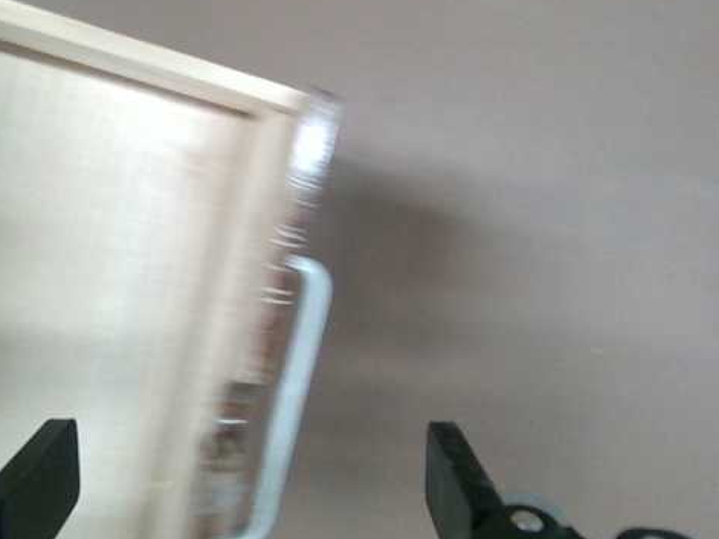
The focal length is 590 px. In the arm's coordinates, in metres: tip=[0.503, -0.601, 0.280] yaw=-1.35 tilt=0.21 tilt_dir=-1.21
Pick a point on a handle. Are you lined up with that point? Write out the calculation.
Handle: pixel (318, 286)
Going straight down, the gripper lands at: (213, 334)
Gap right in the image ≈ 0.091 m
Gap up in the image ≈ 0.002 m
Image right, in the arm's axes = (cos(yaw), sin(yaw)) = (cos(-1.35), sin(-1.35)) = (0.219, -0.976)
Image up, in the arm's axes = (-sin(yaw), cos(yaw)) = (0.976, 0.219)
Move = gap right × image right + gap up × image up = 0.091 × (0.219, -0.976) + 0.002 × (0.976, 0.219) = (0.022, -0.088) m
New position = tip + move = (0.503, -0.601) + (0.022, -0.088) = (0.525, -0.689) m
Length of the move = √(0.022² + (-0.088)²) = 0.091 m
Lined up (within 0.02 m)? 0.091 ≥ 0.02, so no
